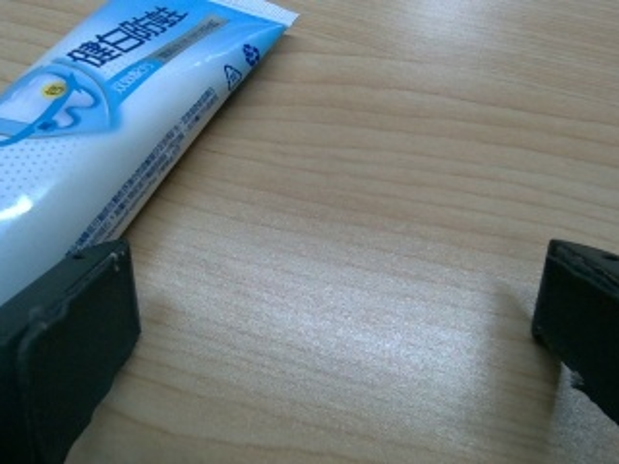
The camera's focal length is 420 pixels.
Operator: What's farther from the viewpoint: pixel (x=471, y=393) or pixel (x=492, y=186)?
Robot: pixel (x=492, y=186)
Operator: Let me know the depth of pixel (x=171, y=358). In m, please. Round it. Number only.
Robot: 0.10
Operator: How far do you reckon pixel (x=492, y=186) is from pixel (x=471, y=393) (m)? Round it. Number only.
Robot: 0.06
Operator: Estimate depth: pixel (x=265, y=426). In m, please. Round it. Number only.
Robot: 0.09
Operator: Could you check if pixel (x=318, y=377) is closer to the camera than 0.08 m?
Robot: Nope.
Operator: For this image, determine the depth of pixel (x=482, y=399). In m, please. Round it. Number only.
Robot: 0.09
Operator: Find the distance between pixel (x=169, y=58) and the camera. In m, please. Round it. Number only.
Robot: 0.11
